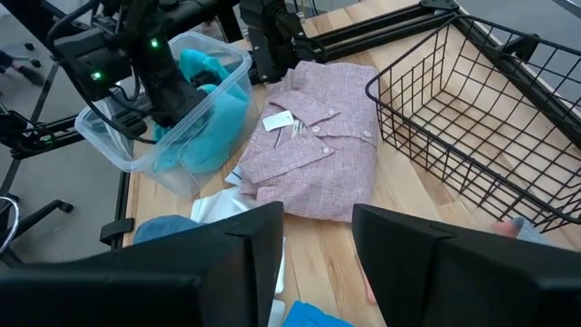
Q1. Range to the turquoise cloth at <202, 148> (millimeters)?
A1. 485 millimeters.

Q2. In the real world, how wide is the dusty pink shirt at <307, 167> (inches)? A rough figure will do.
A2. 8 inches.

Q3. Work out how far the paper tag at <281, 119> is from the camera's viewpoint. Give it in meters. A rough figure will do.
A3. 0.50 meters.

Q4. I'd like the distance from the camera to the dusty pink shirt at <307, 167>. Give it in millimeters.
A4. 435 millimeters.

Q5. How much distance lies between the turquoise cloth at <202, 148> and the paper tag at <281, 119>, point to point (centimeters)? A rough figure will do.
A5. 14 centimeters.

